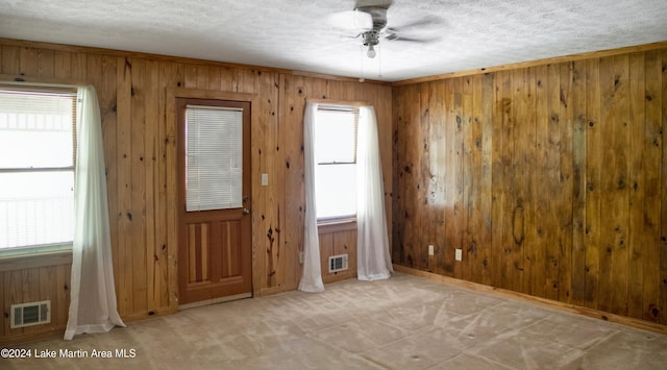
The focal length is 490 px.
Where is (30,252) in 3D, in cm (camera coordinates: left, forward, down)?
(242, 390, 54)

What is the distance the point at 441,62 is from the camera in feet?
15.9

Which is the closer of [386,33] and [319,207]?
[386,33]

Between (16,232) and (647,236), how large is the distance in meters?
5.15

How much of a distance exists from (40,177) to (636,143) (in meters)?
4.95

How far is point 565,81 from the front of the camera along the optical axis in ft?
15.0

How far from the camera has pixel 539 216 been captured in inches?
190

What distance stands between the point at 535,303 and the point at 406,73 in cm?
279

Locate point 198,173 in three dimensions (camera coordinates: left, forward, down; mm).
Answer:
(1310, 4742, -111)

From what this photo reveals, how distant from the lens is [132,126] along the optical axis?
434 cm

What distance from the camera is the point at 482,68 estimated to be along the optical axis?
5176 mm

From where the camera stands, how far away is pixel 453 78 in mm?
5586

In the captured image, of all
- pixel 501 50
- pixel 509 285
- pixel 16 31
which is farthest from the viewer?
pixel 509 285

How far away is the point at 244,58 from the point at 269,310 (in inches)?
94.7

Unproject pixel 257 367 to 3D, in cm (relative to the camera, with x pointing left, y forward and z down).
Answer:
(53, 340, 127)

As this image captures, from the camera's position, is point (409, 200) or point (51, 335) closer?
point (51, 335)

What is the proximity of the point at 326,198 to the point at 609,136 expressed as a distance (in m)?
2.94

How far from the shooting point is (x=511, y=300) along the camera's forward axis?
4.98 meters

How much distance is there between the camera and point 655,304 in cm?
408

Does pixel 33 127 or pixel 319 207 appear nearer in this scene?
pixel 33 127

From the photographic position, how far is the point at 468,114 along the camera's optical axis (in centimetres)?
545

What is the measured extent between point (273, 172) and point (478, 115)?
91.4 inches

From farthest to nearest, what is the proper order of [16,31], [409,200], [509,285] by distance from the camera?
[409,200]
[509,285]
[16,31]
